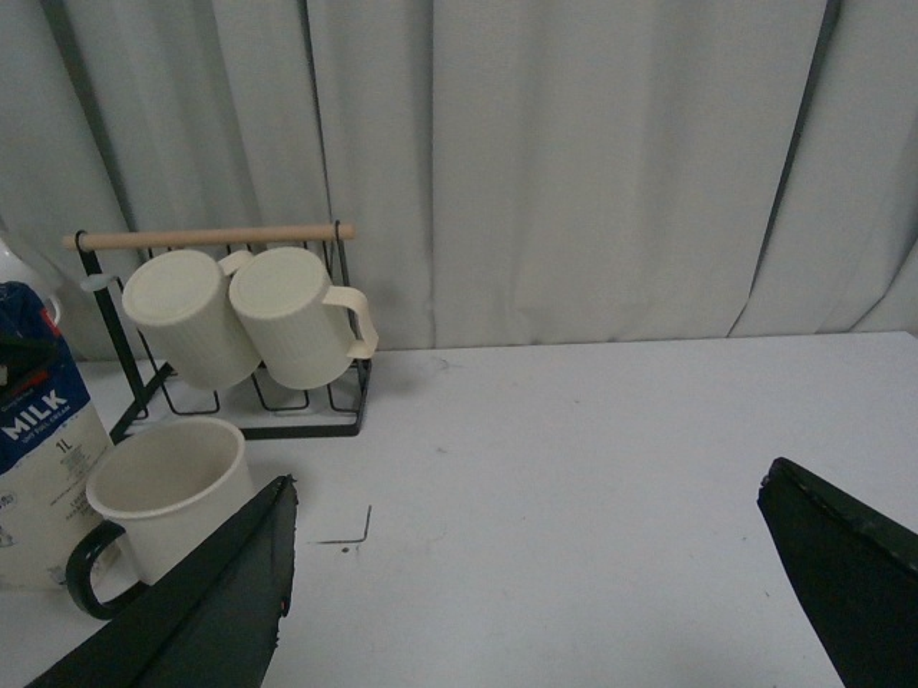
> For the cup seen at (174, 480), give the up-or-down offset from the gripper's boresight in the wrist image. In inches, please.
Down 8.8 inches
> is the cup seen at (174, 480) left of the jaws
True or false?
True
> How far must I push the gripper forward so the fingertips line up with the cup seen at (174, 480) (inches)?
9.4 inches
